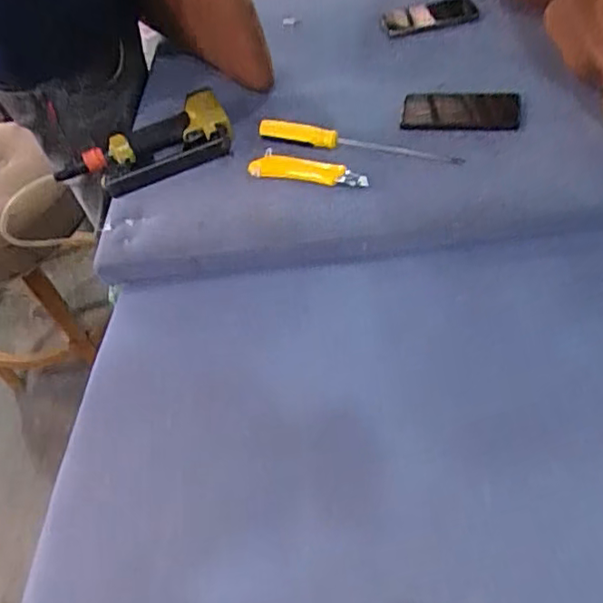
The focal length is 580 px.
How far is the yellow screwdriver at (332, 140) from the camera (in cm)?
76.5
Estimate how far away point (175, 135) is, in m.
0.784
